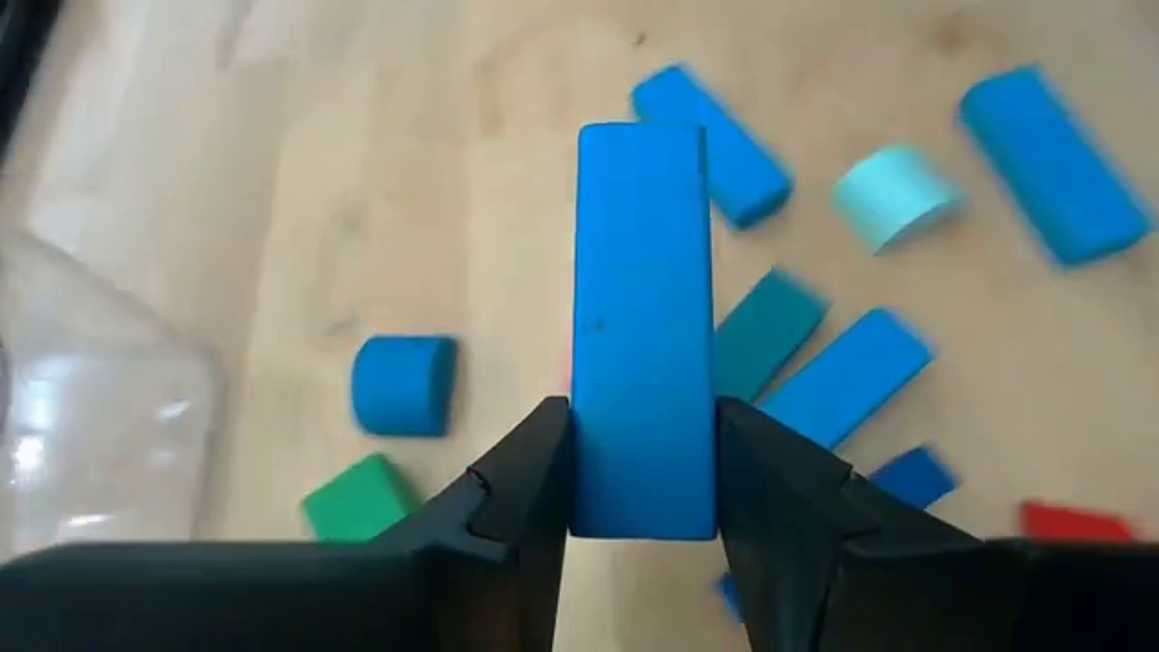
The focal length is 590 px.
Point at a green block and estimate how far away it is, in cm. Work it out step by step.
Pixel: (364, 500)
Edges: (315, 533), (399, 477)
Span in the image = sqrt((399 - 315)**2 + (533 - 477)**2) = 101 px
Actual span ~ 3.0 cm
Depth = focal length * actual span / span in the image = 590 * 3.0 / 101 = 17.5 cm
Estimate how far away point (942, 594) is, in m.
0.046
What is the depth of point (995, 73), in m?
0.236
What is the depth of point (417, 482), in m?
0.209
